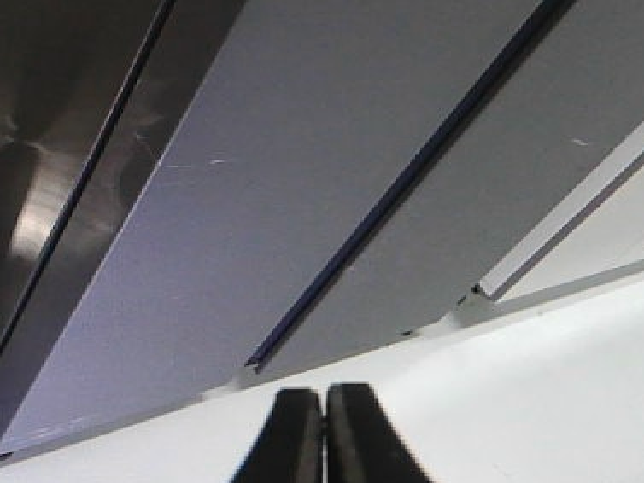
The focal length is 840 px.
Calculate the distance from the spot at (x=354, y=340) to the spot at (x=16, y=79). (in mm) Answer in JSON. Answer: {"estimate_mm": 761}
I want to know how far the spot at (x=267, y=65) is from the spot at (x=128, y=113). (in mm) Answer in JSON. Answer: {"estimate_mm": 117}
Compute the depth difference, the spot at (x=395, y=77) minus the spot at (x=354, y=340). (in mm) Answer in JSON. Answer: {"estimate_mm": -616}
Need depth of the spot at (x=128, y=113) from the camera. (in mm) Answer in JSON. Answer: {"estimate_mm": 656}
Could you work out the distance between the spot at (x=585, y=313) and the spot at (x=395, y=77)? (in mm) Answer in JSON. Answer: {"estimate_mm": 1399}
